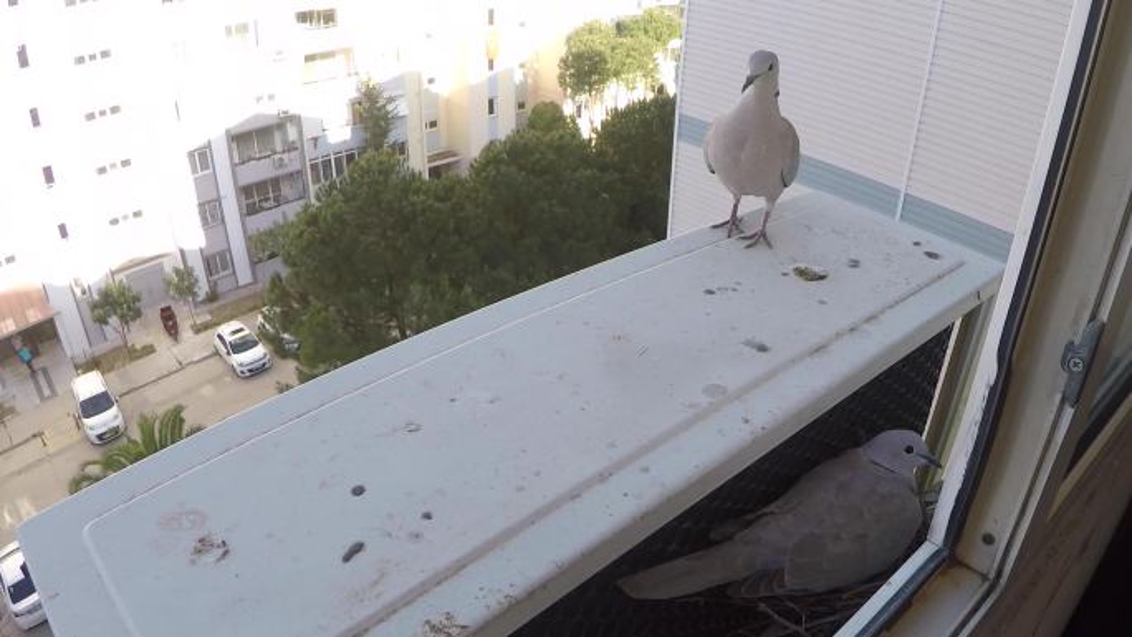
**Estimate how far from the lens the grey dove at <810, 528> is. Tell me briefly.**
From where the picture was taken, the grey dove at <810, 528> is about 1.040 meters away.

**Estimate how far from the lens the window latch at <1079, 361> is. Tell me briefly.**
From where the picture was taken, the window latch at <1079, 361> is about 0.938 meters away.

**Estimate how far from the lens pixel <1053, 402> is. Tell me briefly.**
From where the picture was taken, pixel <1053, 402> is about 0.956 meters away.

